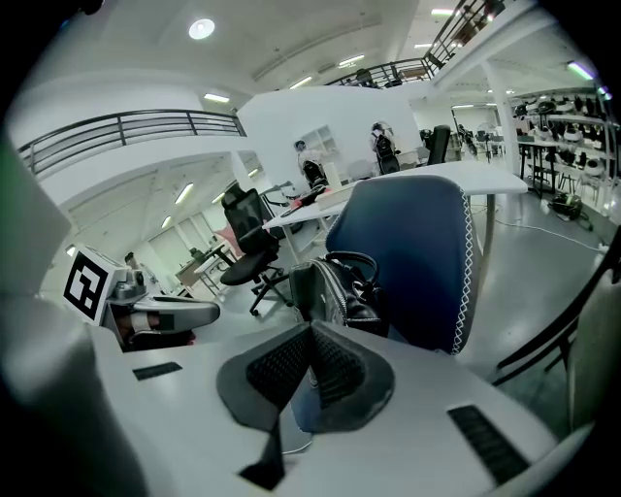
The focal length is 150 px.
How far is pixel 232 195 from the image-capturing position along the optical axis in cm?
128.3

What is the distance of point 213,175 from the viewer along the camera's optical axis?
3.528m

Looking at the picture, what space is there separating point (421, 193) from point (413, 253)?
0.330ft

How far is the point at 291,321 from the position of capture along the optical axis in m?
1.095

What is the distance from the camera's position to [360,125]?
237.6 cm

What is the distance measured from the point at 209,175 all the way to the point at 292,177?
94.99 inches

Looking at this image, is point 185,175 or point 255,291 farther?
point 185,175

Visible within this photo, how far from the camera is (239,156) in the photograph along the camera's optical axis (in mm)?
2848

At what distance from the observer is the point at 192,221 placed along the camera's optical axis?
166.19 inches

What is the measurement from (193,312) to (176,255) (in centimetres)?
553.3

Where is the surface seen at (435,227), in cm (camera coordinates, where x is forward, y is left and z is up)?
(17.9, -18.3, 3.2)

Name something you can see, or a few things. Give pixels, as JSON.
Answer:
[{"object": "bag", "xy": [334, 286]}]

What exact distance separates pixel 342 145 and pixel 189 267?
5.009 m

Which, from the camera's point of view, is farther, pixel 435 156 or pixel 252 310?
pixel 252 310

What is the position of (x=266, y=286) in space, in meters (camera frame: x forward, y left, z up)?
(1.407, 0.455, -0.375)

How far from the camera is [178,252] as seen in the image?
3785 mm

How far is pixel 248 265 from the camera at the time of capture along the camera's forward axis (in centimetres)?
112.6

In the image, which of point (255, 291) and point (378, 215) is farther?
point (255, 291)
